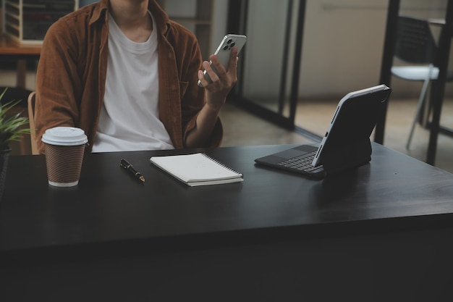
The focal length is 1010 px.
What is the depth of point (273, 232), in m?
1.91
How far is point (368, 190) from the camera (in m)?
2.16
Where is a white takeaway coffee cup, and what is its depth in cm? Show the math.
Location: (64, 155)
Edge pixels: (63, 186), (65, 127)
Span in pixels = √((65 − 63)² + (186 − 127)²) = 59 px
Physical span ≈ 11.8 cm
Depth = focal length × physical span ÷ span in pixels = 1010 × 11.8 ÷ 59 = 202.0 cm
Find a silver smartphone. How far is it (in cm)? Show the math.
Location: (226, 51)
Edge pixels: (200, 85), (239, 35)
Span in pixels = √((239 − 200)² + (85 − 35)²) = 63 px
Physical span ≈ 14.8 cm
Depth = focal length × physical span ÷ span in pixels = 1010 × 14.8 ÷ 63 = 237.3 cm
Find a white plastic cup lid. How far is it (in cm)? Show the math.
Location: (64, 136)
Edge pixels: (43, 135), (87, 137)
Span in pixels = √((87 − 43)² + (137 − 135)²) = 44 px
Physical span ≈ 8.8 cm
Depth = focal length × physical span ÷ span in pixels = 1010 × 8.8 ÷ 44 = 202.0 cm
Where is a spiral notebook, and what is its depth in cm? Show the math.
Location: (197, 169)
Edge pixels: (150, 160), (243, 179)
Span in pixels = √((243 − 150)² + (179 − 160)²) = 95 px
Physical span ≈ 20.4 cm
Depth = focal length × physical span ÷ span in pixels = 1010 × 20.4 ÷ 95 = 216.9 cm
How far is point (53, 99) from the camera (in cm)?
246.6
